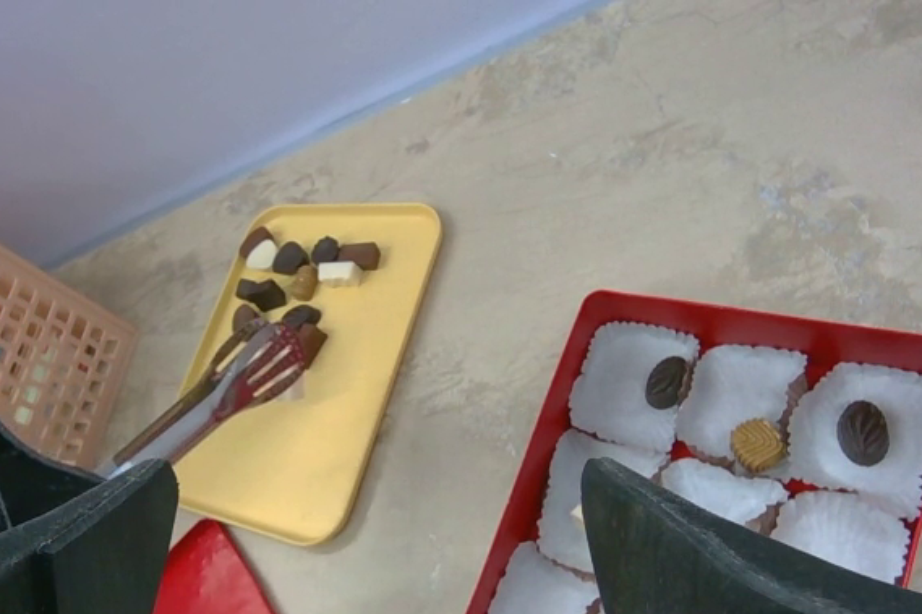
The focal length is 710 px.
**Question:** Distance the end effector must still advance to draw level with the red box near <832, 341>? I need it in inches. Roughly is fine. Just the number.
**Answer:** 8

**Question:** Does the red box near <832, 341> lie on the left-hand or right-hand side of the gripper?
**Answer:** right

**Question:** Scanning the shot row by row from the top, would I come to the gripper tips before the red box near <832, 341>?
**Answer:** no

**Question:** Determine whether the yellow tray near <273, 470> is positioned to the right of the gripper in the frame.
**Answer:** no

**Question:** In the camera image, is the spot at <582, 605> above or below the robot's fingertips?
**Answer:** below

